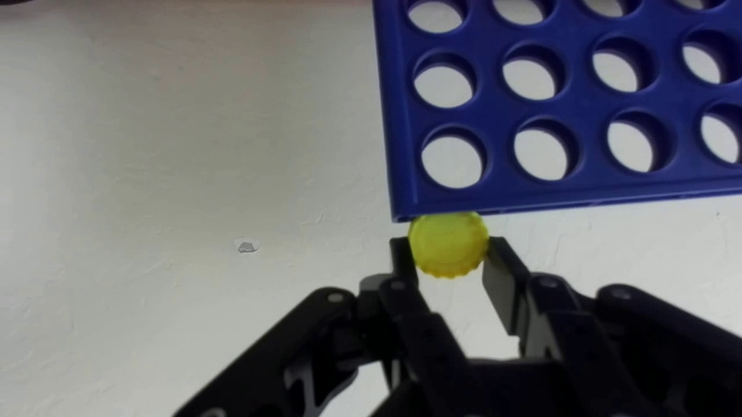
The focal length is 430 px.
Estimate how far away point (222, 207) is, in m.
0.35
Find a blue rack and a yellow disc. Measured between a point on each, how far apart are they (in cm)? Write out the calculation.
Blue rack: pixel (645, 35), depth ≈ 16.6 cm
Yellow disc: pixel (449, 236), depth ≈ 15.6 cm
Difference in the image plane ≈ 11.0 cm
Depth difference = 16.6 - 15.6 = 1.0 cm
Straight-line distance = sqrt(difference in the image plane^2 + depth difference^2) = sqrt(11.0^2 + 1.0^2) = 11.0 cm
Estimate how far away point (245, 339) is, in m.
0.34
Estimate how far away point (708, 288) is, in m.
0.42
